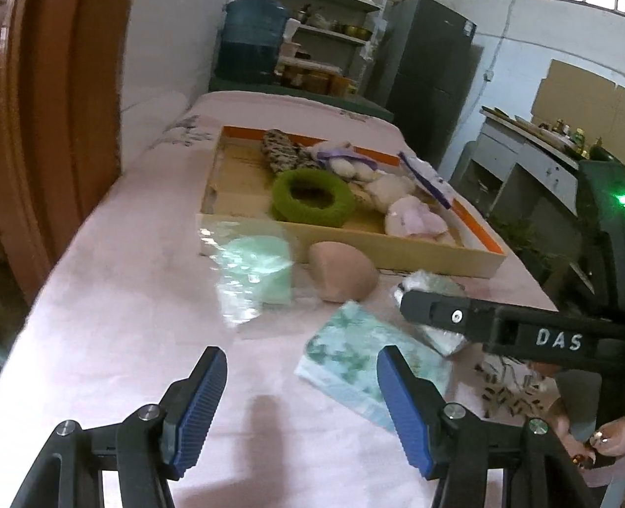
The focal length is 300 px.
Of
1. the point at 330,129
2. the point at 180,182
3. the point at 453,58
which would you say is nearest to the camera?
the point at 180,182

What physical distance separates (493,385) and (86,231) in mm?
336

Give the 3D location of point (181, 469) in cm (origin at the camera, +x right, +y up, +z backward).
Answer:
(-3.3, -5.4, -5.7)

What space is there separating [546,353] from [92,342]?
21.8 centimetres

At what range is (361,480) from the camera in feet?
0.366

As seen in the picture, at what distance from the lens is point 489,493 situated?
108mm

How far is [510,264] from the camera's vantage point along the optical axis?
1.121 feet

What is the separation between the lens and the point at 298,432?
0.414ft

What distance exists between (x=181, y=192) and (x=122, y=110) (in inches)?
4.87

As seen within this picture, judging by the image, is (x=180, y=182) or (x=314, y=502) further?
(x=180, y=182)

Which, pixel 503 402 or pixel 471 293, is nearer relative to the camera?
pixel 503 402

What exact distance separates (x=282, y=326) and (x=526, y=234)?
63.82 inches

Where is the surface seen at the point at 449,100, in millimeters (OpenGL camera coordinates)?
(1138, 1295, -2113)

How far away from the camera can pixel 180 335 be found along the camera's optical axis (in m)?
0.151

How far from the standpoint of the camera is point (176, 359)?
13.9 cm

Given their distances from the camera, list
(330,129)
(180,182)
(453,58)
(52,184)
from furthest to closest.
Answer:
1. (453,58)
2. (330,129)
3. (180,182)
4. (52,184)

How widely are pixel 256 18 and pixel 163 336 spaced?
126.1 cm

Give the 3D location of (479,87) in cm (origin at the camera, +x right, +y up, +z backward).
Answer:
(137.4, 138.6, -194.5)

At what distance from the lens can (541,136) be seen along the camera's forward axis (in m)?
1.013

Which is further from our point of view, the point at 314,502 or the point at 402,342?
the point at 402,342

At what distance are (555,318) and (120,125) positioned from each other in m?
0.381

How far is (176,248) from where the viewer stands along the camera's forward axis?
0.679 ft

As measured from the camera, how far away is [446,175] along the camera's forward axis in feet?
7.976
